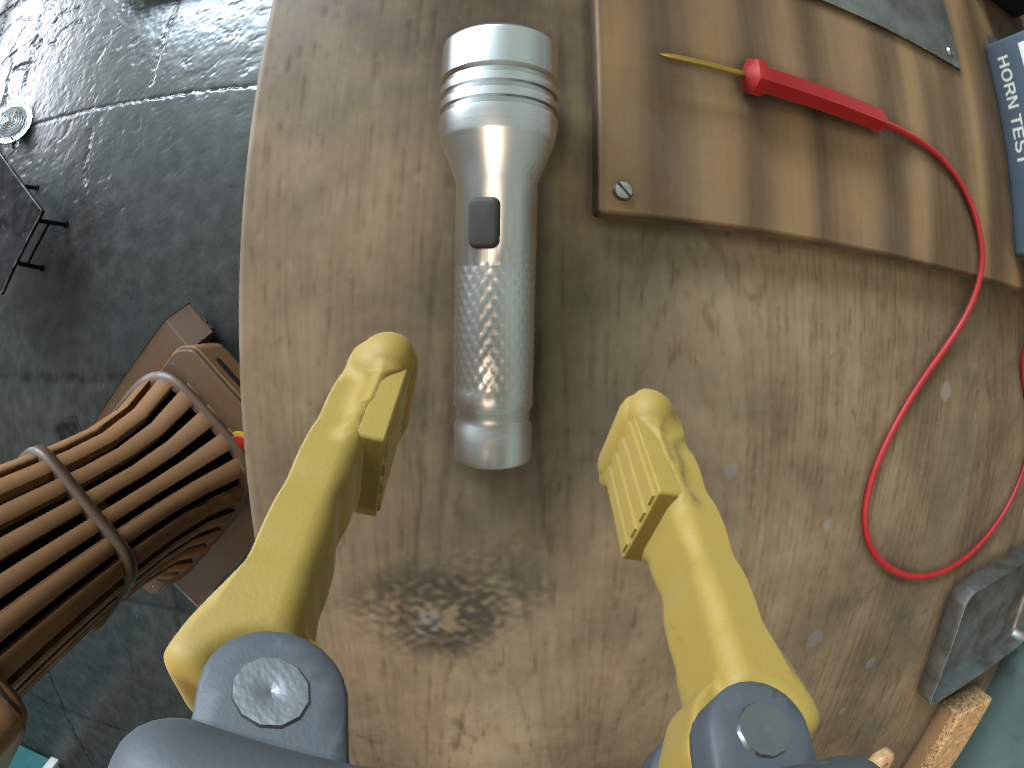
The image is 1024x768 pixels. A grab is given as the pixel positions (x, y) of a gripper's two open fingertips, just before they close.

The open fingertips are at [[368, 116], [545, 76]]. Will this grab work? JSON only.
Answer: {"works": false, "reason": "off_balance"}

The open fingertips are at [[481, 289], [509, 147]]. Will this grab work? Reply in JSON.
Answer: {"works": false, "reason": "too_narrow"}

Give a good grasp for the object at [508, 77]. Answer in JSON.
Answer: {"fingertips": [[428, 254], [558, 256]]}

